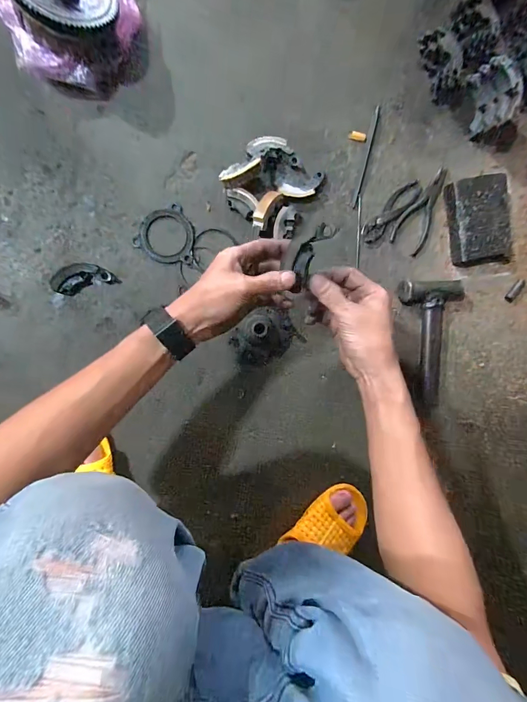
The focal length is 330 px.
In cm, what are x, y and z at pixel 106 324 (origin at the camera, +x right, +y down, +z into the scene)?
(-22.2, -3.7, 46.6)

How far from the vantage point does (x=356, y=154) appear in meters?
0.504

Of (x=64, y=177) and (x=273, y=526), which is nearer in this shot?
(x=64, y=177)

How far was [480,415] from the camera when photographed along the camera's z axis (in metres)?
0.569

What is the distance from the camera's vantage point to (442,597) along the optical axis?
0.913 feet

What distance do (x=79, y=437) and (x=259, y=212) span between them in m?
0.347

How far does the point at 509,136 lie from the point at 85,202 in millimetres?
652

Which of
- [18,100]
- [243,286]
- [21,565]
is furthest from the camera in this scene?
[18,100]

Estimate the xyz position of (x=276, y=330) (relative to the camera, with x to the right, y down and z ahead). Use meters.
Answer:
(0.019, -0.031, 0.498)

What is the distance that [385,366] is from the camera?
0.317 meters

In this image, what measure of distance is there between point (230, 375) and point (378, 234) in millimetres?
317

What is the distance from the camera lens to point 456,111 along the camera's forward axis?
1.707ft

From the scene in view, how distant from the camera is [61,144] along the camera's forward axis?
44.2cm

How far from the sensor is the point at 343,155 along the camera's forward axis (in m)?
0.503

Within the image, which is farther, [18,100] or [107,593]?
[18,100]

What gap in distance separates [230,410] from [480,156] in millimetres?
579

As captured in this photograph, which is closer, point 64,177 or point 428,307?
point 64,177

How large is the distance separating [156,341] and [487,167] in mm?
601

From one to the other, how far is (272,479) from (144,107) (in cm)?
57.6

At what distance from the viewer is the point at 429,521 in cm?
30.1

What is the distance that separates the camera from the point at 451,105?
20.36 inches

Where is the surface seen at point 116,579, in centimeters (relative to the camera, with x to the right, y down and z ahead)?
(-5.8, 9.1, 13.1)

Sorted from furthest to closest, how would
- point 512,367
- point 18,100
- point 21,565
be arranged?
1. point 512,367
2. point 18,100
3. point 21,565
